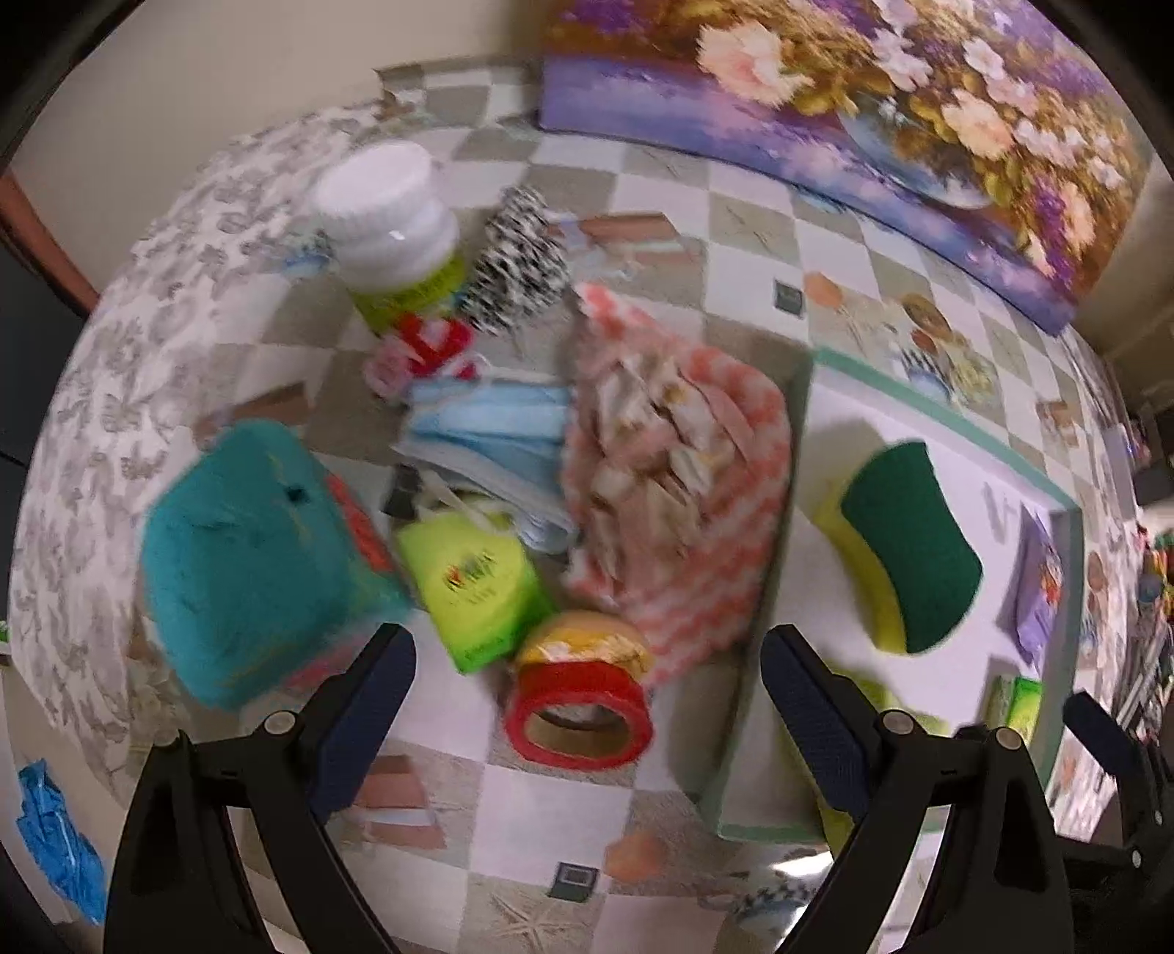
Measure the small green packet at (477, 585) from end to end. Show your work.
Physical size: about 6.2 cm
Endpoints: (439, 511), (513, 652)
Size in pixels = sqrt((513 - 439)^2 + (652 - 511)^2) = 159 px
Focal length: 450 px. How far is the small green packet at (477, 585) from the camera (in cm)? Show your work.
Depth = focal length * physical size / size in pixels = 450 * 6.2 / 159 = 17.5 cm
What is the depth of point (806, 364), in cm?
19.8
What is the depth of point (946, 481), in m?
0.21
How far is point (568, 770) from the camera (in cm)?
17.2
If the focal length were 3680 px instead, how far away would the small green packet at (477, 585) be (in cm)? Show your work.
Depth = focal length * physical size / size in pixels = 3680 * 6.2 / 159 = 143.5 cm
